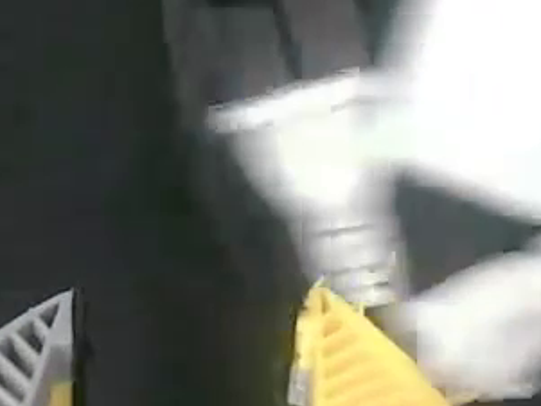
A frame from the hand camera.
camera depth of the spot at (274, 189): 13.4 centimeters
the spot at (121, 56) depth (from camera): 13.5 centimeters
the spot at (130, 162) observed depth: 13.8 centimeters
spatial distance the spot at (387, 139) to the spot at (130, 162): 4.3 centimeters
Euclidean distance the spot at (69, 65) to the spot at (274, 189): 4.1 centimeters
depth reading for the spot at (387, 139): 13.0 centimeters
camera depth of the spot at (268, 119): 13.1 centimeters
